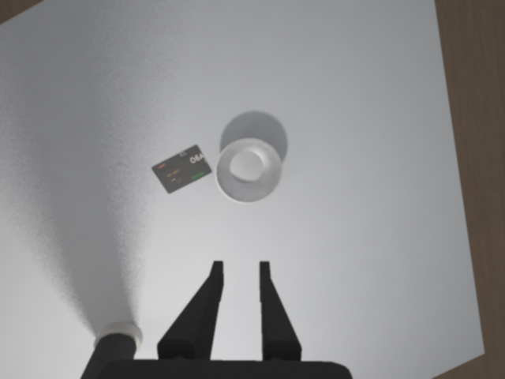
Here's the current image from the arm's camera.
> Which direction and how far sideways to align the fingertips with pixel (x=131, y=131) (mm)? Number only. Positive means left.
185
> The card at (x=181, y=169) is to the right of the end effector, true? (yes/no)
no
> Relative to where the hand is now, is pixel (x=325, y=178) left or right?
right
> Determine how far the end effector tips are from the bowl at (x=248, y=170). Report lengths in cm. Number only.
26.8
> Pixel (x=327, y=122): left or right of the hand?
right
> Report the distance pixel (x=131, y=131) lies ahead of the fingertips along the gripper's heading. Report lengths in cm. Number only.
23.7
